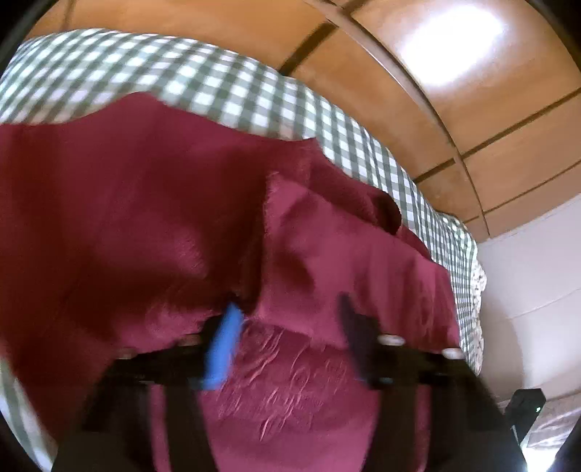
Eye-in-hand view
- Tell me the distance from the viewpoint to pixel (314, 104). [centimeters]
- 27.4cm
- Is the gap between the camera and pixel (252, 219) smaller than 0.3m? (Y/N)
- Y
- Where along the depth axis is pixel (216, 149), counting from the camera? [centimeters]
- 14.1cm
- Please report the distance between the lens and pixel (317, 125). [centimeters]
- 25.9cm
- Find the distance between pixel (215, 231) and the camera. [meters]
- 0.126m
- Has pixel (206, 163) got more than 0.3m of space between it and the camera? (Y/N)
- N
